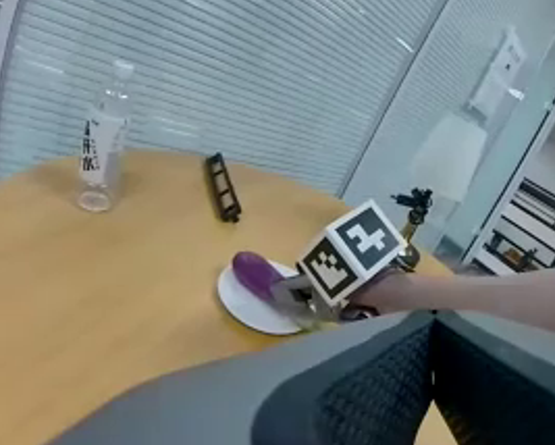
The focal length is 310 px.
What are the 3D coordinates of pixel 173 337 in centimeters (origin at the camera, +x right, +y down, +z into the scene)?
(-13.0, 13.8, 41.3)

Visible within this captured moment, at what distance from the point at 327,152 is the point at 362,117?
176 mm

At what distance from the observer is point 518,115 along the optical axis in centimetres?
162.9

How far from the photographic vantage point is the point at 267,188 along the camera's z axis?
0.850 m

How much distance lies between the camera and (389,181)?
131.7 cm

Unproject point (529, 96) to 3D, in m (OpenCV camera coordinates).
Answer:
(1.694, -0.857, 1.573)

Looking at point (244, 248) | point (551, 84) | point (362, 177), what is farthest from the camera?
point (551, 84)

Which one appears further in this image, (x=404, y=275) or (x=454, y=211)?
(x=454, y=211)

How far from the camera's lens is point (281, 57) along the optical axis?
794 mm

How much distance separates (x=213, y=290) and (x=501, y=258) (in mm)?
3330

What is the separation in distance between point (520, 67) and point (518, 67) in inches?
2.15

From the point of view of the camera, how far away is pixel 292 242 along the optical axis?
0.681 metres

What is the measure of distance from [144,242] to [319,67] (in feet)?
2.118

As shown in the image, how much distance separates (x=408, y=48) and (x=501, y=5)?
61.5 cm

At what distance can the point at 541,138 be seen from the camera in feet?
6.371

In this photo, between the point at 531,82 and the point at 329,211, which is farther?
the point at 531,82

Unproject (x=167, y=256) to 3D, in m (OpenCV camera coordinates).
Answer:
(-0.169, 0.054, 0.529)

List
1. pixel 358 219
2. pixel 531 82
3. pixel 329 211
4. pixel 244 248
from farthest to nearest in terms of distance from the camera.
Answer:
pixel 531 82 → pixel 329 211 → pixel 244 248 → pixel 358 219

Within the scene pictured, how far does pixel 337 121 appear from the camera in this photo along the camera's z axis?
1.002 meters

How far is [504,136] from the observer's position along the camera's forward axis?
1.671 meters

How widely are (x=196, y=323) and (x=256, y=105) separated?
0.608 meters

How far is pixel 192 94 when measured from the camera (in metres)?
0.777

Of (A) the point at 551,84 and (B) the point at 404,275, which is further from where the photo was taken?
(A) the point at 551,84
